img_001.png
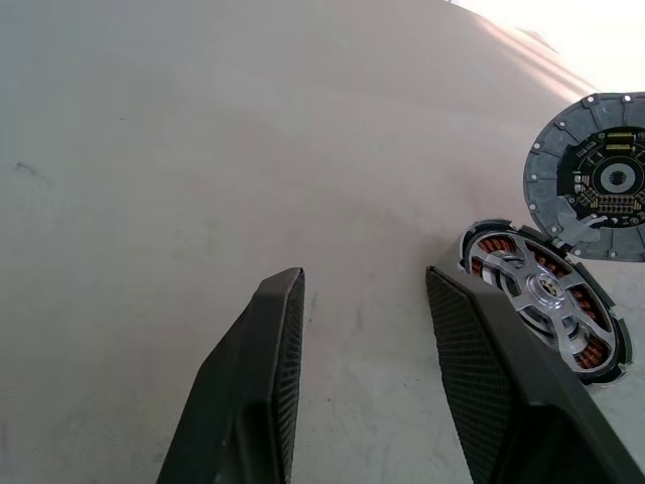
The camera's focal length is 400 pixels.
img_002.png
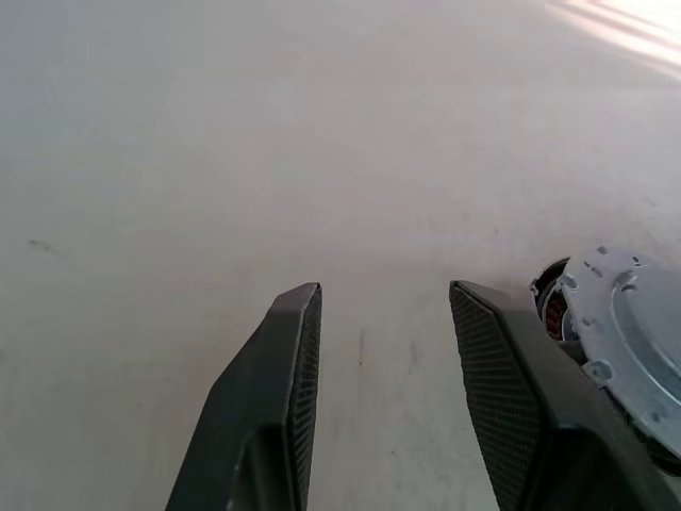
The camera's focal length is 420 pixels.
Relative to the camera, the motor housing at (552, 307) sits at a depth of seven inches.
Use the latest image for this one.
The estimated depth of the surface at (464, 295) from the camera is four inches.
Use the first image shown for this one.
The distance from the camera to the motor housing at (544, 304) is seven inches.
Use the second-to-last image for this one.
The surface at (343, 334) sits seven inches from the camera.
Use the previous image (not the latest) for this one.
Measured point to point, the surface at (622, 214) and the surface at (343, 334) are six inches apart.
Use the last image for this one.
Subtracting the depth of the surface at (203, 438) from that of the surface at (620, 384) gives three inches.
